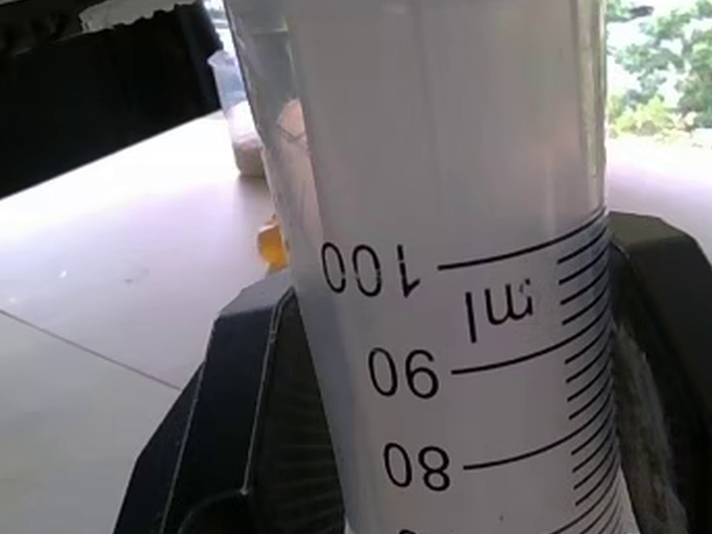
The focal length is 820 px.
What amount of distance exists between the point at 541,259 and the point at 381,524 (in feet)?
0.113

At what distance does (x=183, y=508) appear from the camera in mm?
64

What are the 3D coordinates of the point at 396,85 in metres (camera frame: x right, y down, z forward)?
(0.004, -0.016, 0.070)

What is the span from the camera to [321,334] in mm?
83

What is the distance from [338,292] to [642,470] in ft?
0.115

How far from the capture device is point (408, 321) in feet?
0.251

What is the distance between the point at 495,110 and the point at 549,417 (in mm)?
31

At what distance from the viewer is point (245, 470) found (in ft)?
0.214

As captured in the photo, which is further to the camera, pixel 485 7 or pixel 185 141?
pixel 185 141

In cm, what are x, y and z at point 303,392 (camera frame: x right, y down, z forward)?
(-0.5, 1.3, 8.3)

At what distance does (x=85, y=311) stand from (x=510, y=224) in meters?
0.474

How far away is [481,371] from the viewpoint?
3.06 inches

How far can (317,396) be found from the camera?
88 millimetres

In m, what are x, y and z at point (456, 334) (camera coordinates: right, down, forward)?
(0.009, 0.006, 0.076)

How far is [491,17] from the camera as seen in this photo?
0.069 metres

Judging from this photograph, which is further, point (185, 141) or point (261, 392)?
point (185, 141)

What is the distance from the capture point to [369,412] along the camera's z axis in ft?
0.270

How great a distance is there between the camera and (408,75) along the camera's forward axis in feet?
0.229

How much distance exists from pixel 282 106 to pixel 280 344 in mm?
23

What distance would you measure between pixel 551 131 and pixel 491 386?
25 millimetres
